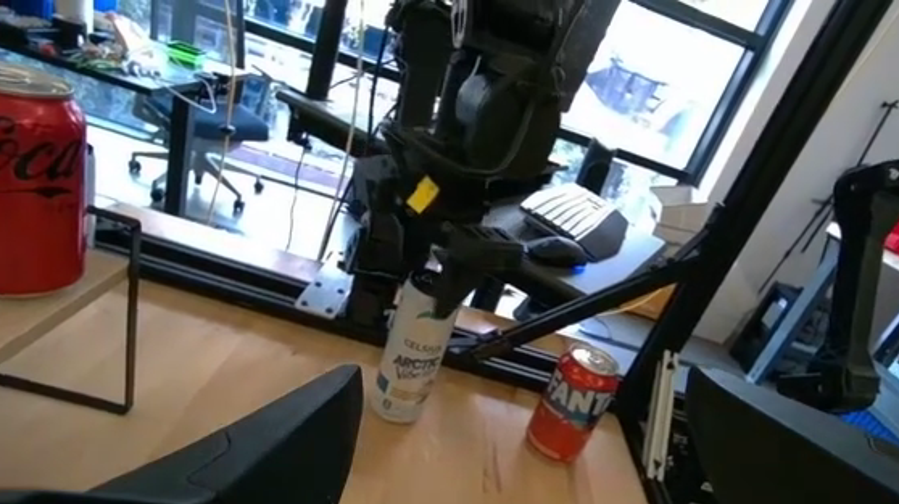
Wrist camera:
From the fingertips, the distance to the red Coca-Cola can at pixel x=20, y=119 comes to 307 millimetres.
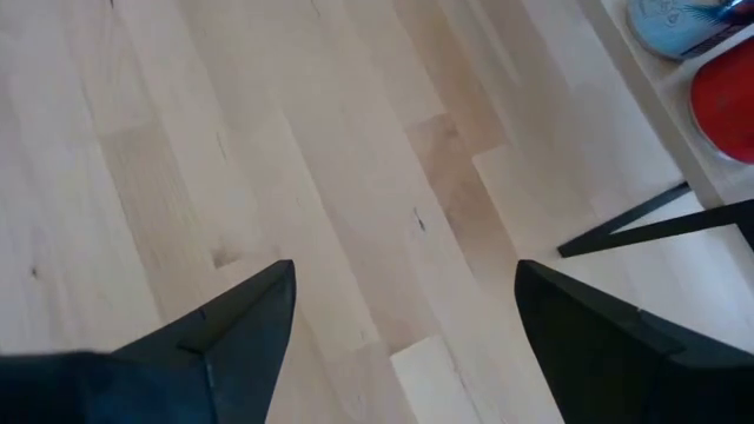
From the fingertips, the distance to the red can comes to 207 millimetres.
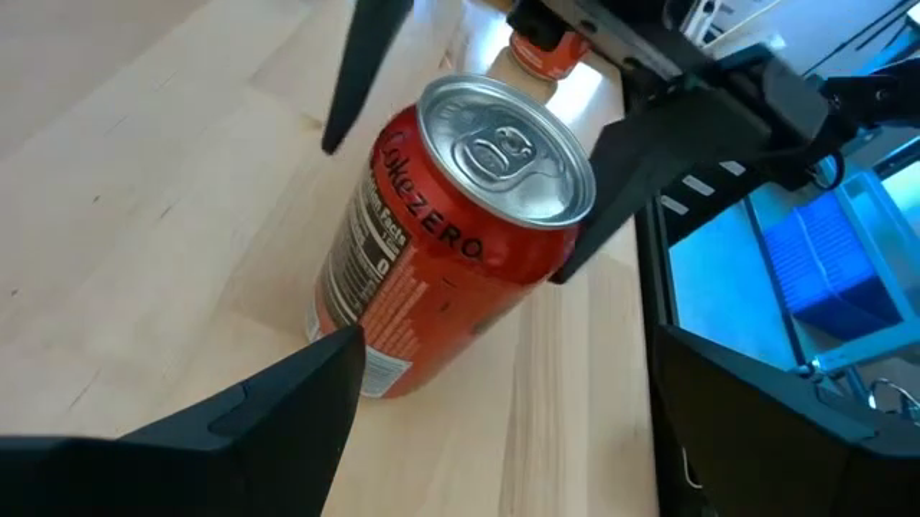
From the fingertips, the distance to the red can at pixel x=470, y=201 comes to 36 millimetres.
